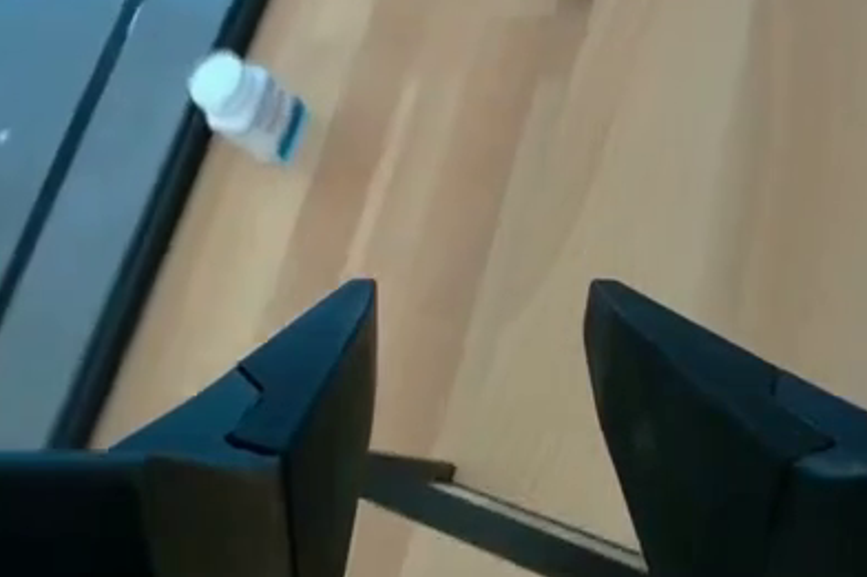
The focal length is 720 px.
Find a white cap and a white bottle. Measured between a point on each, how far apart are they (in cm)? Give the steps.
White cap: at (215, 82), depth ~ 45.2 cm
White bottle: at (255, 113), depth ~ 46.7 cm
Gap in the image plane ~ 2.8 cm
Depth gap = 46.7 - 45.2 = 1.5 cm
Distance = sqrt(gap in the image plane**2 + depth gap**2) = sqrt(2.8**2 + 1.5**2) = 3.2 cm
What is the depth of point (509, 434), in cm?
34.6
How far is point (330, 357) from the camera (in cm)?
7.9
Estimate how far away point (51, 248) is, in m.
1.78
